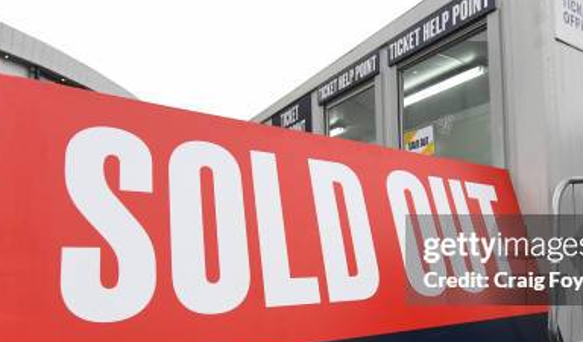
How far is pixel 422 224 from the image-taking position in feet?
7.01

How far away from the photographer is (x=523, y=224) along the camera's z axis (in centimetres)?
258

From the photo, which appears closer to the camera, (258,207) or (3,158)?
(3,158)

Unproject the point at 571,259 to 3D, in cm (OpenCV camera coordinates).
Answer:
(171, 54, 255)

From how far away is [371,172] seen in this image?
2098 mm

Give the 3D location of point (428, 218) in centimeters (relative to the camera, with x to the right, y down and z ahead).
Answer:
(70, 24, 217)

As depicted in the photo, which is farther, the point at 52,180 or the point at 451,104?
the point at 451,104

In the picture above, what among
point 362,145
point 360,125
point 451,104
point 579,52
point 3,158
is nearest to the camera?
point 3,158

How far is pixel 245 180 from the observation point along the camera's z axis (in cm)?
173

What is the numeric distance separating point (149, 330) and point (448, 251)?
57.7 inches

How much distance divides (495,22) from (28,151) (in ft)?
9.36

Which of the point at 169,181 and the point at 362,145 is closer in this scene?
the point at 169,181

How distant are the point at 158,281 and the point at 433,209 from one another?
1396mm

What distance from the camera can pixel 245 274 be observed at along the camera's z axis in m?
1.59

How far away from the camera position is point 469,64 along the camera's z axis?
11.3ft

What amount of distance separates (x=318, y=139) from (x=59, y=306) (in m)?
1.18

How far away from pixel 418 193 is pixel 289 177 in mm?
749

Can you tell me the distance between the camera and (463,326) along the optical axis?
6.54ft

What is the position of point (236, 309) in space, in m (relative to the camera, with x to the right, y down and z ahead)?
(-0.19, 0.48, 1.53)

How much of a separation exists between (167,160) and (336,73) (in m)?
3.70

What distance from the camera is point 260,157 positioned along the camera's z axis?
1804 mm

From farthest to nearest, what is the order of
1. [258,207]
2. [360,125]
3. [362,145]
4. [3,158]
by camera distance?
[360,125]
[362,145]
[258,207]
[3,158]

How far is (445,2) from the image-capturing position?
3.35m
